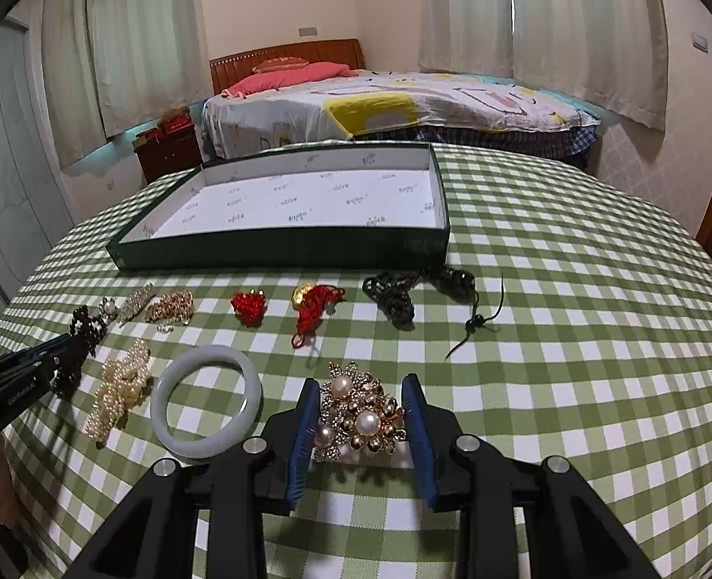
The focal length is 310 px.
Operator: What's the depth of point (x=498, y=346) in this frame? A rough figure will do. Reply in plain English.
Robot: About 16 cm from the camera.
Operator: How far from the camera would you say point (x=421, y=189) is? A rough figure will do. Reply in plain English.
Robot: Close to 31 cm.
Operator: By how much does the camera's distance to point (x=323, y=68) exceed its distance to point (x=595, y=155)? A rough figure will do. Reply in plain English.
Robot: It's 71 cm farther away.
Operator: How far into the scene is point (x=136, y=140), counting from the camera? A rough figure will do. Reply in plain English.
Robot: It's about 152 cm away.
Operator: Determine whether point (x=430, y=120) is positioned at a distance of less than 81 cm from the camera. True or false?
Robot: True
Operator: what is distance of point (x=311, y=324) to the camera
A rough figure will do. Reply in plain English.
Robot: The camera is 18 cm from point (x=311, y=324).
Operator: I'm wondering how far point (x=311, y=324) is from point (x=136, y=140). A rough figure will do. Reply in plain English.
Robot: Estimated: 227 cm.
